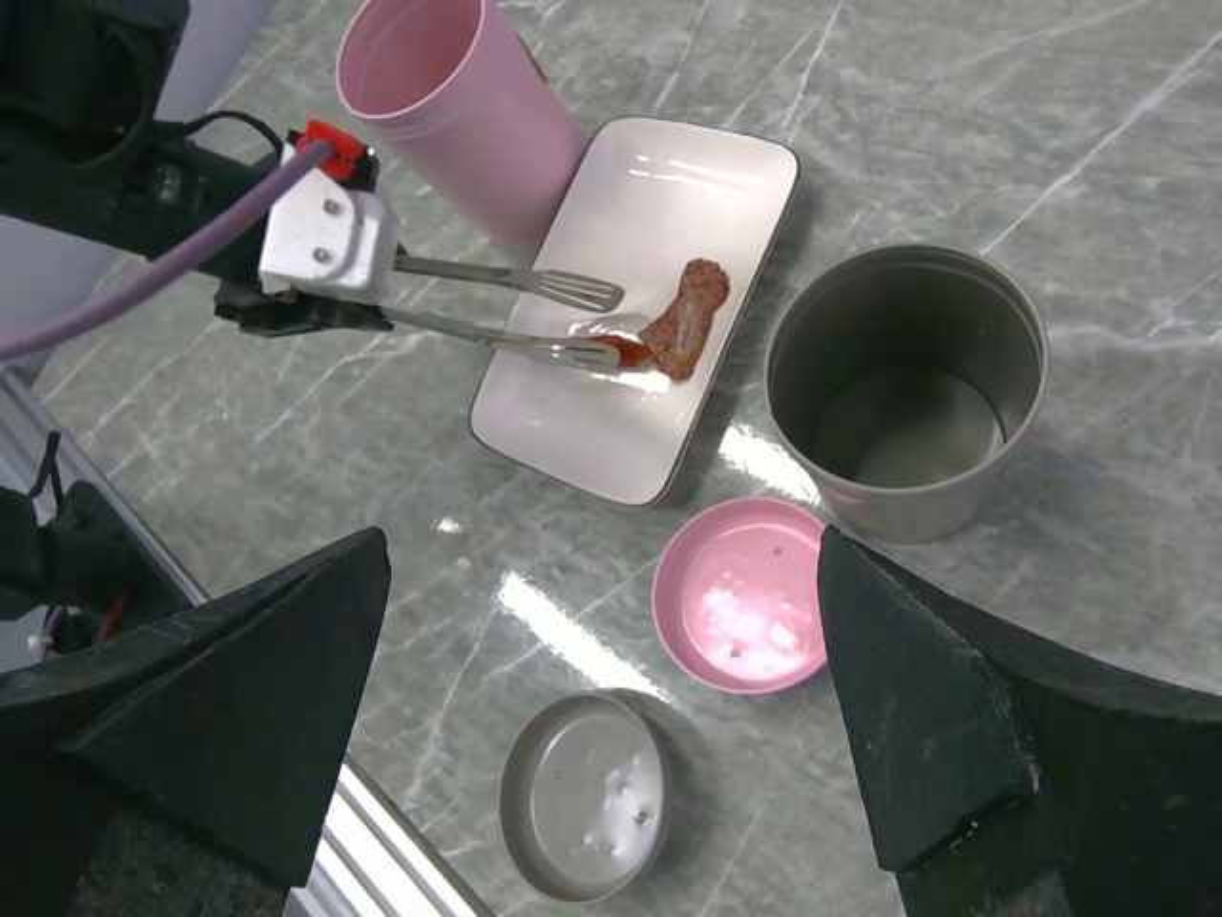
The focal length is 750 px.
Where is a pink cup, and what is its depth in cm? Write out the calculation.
Position in the image: (451, 109)
Opposite edges: (410, 165), (522, 47)
Apparent size = √((522 − 410)² + (165 − 47)²) = 163 px
Physical size ≈ 9.8 cm
Depth = focal length × physical size / apparent size = 750 × 9.8 / 163 = 45.1 cm
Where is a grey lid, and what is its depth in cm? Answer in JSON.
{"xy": [583, 784], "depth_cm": 45.0}
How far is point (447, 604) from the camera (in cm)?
51.8
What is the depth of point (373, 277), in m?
0.306
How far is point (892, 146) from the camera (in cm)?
47.6
